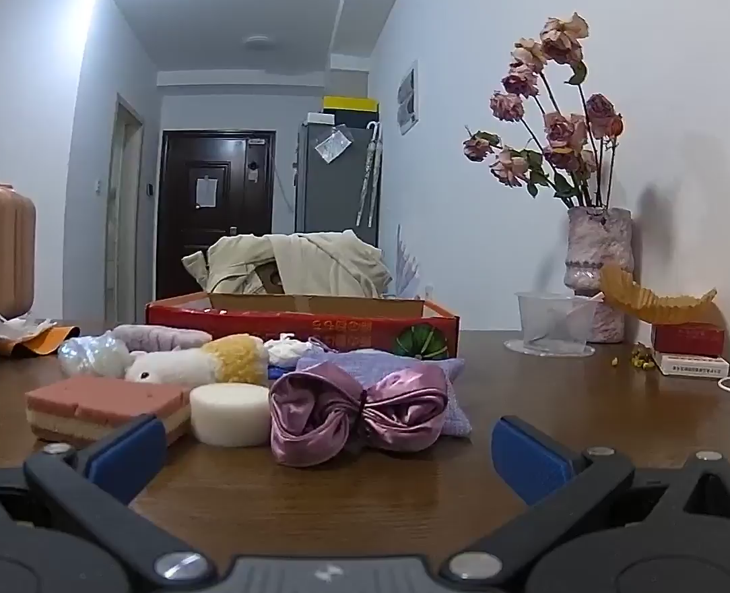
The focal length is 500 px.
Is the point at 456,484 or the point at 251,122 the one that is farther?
the point at 251,122

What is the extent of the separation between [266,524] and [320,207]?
3.213 meters

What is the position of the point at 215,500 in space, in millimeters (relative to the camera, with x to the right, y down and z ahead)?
(-78, 107, 239)

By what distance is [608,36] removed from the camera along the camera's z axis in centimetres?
86.6

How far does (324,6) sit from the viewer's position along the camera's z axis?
3230mm

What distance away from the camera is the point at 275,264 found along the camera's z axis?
1.430 meters

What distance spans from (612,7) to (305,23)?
10.701ft

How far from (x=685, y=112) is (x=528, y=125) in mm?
638

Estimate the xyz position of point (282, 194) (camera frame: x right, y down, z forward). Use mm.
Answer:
(-820, -1024, 4908)

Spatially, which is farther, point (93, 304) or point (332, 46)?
point (332, 46)

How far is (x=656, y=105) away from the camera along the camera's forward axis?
75.4 centimetres

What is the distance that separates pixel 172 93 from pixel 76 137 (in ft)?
7.456

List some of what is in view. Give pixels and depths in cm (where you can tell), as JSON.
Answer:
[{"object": "shallow red cardboard box", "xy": [303, 321], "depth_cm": 49.6}, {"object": "yellow fluffy ball", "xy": [239, 358], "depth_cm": 37.9}, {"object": "clear plastic cup", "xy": [552, 324]}, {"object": "shiny mauve satin scrunchie", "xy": [357, 412], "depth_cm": 32.5}, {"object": "lavender fuzzy headband", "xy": [161, 335], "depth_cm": 43.5}, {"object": "lilac knitted cloth", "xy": [455, 414]}]

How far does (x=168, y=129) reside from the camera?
4.642 meters

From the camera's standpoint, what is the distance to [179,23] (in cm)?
335.8

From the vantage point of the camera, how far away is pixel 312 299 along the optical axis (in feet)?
2.380

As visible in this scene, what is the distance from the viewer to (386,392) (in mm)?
326

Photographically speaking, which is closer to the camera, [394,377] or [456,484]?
[456,484]
